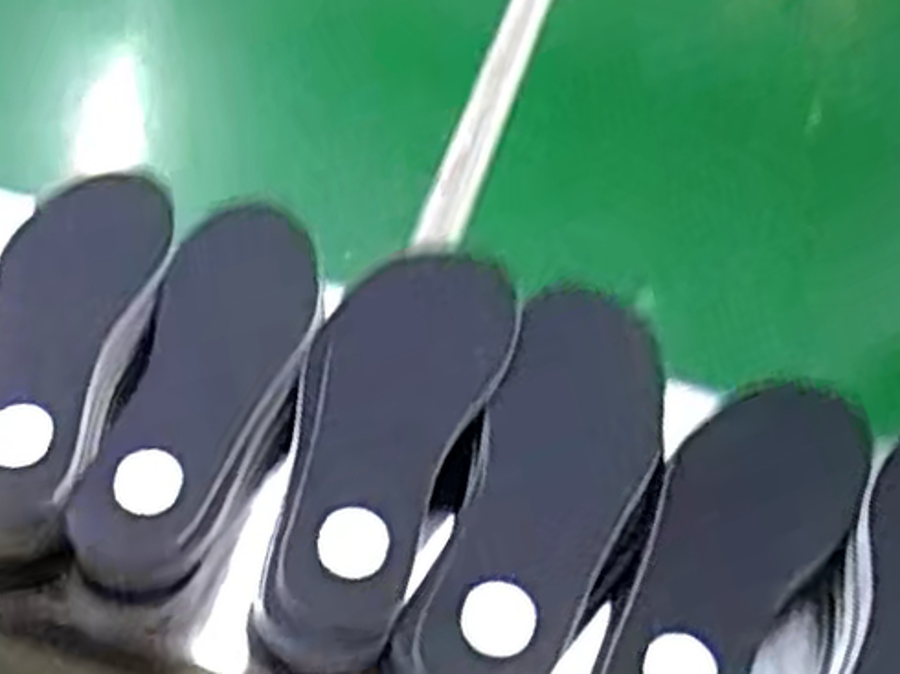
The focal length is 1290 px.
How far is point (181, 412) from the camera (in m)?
0.570
